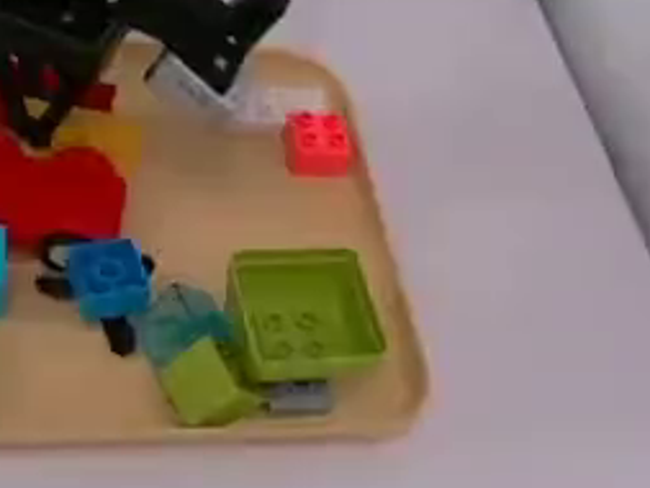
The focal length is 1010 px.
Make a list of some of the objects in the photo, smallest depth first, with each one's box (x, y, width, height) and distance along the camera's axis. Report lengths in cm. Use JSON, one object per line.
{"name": "green toy brick", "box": [159, 336, 100, 90], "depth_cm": 44.6}
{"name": "blue toy brick", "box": [136, 283, 95, 87], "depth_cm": 47.4}
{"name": "blue toy brick", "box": [67, 239, 85, 82], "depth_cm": 47.6}
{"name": "green toy brick", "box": [226, 249, 159, 134], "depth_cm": 47.8}
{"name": "red toy brick", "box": [283, 113, 72, 64], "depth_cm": 56.8}

